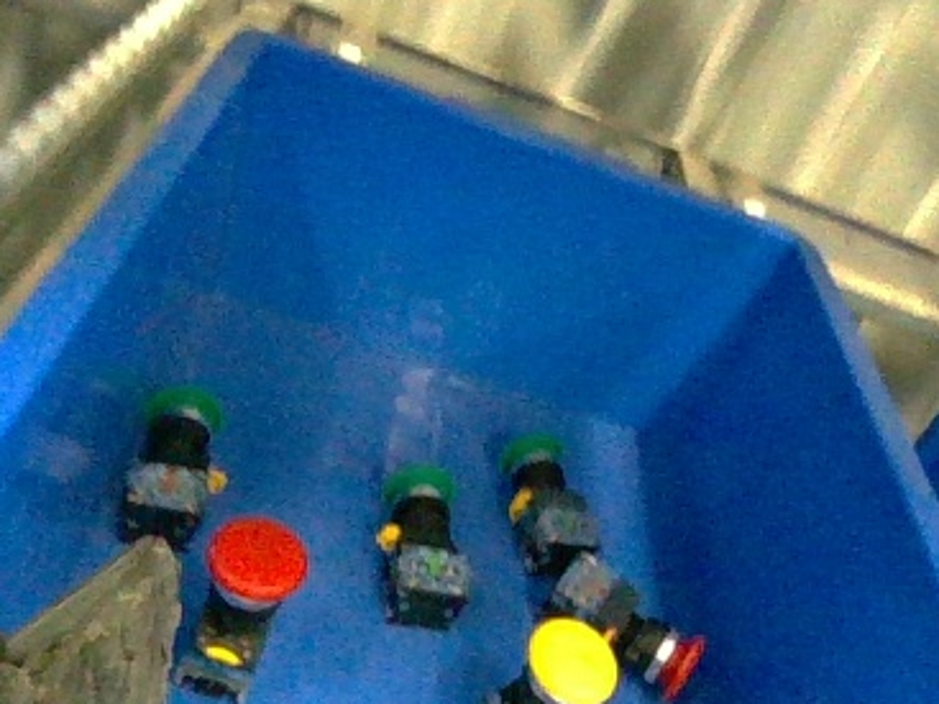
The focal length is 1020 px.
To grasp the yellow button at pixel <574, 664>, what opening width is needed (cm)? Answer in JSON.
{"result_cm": 4.1}

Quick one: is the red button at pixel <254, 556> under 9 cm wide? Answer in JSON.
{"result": true}

